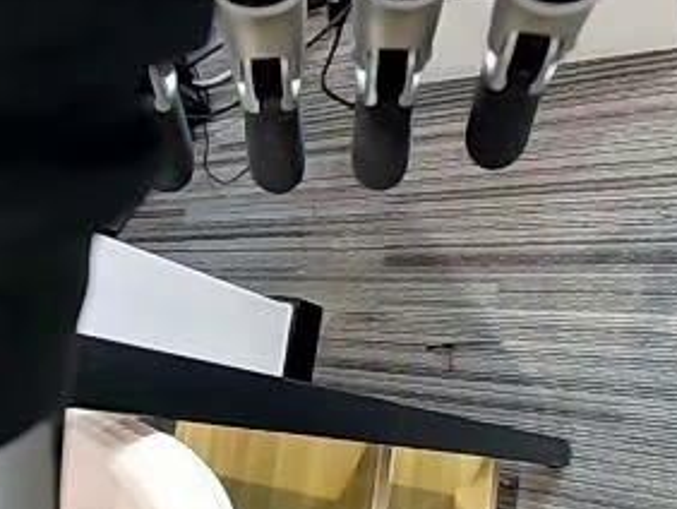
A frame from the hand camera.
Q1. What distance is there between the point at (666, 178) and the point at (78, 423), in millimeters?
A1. 553 millimeters

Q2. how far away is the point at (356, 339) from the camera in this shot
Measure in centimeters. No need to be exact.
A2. 76 centimeters

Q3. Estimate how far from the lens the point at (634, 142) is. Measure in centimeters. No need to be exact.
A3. 69 centimeters

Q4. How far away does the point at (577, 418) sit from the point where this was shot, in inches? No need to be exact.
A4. 25 inches

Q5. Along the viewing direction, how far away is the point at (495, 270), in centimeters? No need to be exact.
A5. 71 centimeters

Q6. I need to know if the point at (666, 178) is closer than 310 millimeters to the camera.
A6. no

